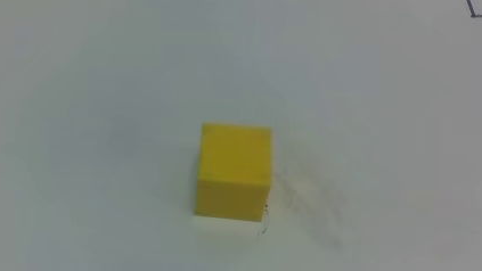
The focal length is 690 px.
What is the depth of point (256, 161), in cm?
37.8
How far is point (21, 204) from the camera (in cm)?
41.4
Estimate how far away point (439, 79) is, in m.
0.479
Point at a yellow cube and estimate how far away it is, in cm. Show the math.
Position in the image: (233, 169)
Endpoints: (231, 219), (238, 125)
Span in the image = √((238 - 231)² + (219 - 125)²) = 94 px
Real span ≈ 5.6 cm
Distance from the camera = focal length × real span / span in the image = 690 × 5.6 / 94 = 41.1 cm
